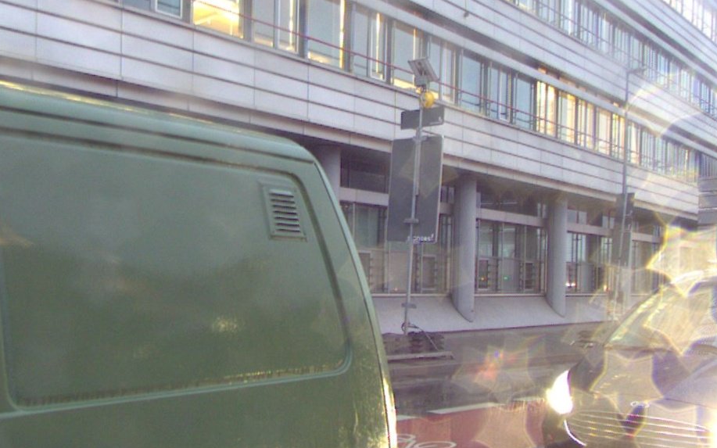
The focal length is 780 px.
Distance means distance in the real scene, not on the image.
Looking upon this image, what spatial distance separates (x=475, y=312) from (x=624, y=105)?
11.3m

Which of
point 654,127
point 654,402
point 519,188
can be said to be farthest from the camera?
point 654,127

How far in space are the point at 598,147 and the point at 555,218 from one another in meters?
2.67

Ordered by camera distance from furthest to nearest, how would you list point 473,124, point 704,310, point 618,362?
1. point 473,124
2. point 704,310
3. point 618,362

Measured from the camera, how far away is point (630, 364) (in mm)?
5789

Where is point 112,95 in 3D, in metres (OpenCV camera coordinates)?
(-0.54, -0.27, 1.67)

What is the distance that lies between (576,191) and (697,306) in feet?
66.9

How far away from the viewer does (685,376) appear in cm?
536

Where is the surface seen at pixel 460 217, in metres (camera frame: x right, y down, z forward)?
(2.74, -0.13, 22.09)

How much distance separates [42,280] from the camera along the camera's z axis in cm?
126

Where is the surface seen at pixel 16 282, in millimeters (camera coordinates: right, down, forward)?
(-566, 92, 1220)

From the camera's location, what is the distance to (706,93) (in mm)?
37388

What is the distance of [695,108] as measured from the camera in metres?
35.7

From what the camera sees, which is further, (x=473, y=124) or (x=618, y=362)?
(x=473, y=124)

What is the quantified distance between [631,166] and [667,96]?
5579 millimetres

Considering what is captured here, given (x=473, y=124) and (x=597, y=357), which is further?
(x=473, y=124)

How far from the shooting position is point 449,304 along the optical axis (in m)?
21.7

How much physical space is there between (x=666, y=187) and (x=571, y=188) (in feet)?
26.8

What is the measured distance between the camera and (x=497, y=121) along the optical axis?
2204cm

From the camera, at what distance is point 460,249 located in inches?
867

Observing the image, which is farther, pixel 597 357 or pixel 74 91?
pixel 597 357

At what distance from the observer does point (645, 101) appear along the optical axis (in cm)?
3087

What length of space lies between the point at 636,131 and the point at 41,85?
34.2 m
